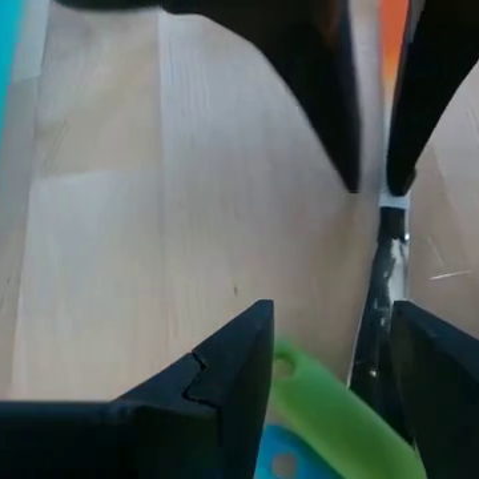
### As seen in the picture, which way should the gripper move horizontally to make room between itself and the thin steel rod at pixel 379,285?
left

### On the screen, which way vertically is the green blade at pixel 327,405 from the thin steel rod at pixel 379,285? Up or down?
down

